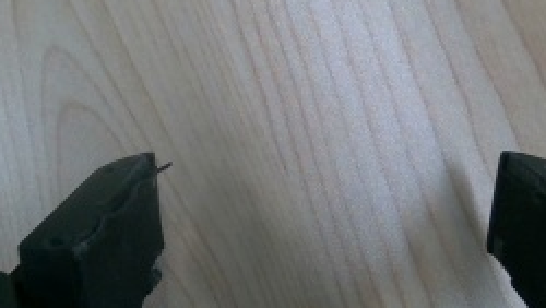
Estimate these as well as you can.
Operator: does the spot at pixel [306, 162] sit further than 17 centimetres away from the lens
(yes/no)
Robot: No
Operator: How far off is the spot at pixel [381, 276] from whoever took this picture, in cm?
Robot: 11.3 centimetres
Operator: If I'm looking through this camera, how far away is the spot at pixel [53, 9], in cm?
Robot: 12.1 centimetres
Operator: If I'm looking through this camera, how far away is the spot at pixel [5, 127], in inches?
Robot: 4.6 inches
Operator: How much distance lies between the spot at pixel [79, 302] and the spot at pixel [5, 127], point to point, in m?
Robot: 0.071 metres
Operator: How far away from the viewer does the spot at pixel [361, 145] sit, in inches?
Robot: 4.6 inches
